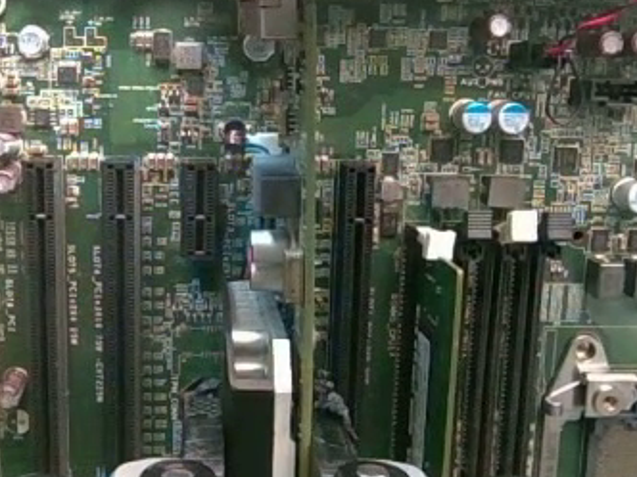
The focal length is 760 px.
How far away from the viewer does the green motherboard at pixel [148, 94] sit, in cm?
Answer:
Approximately 19.2 centimetres
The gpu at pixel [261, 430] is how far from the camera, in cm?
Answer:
Approximately 13.5 centimetres
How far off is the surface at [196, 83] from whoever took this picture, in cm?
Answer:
Approximately 19.3 centimetres
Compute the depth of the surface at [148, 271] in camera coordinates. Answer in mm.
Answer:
Approximately 203 millimetres
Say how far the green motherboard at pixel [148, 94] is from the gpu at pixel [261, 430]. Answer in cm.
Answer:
Approximately 9.7 centimetres
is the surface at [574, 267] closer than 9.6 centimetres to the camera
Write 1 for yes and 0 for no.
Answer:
0
